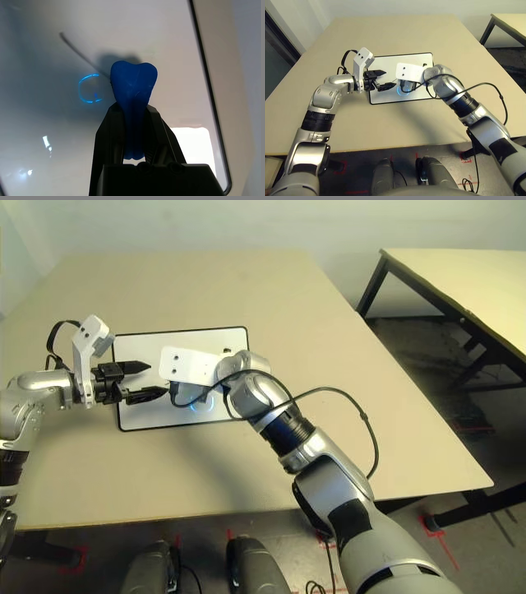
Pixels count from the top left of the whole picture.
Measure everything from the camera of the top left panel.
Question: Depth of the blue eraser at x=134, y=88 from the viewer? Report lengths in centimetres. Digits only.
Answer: 12.1

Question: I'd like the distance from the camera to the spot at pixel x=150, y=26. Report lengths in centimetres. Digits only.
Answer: 15.5

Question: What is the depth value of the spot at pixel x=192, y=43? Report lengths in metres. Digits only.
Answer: 0.170

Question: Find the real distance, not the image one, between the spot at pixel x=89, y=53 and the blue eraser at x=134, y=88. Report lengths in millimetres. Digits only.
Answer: 58

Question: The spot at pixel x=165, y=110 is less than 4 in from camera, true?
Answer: no

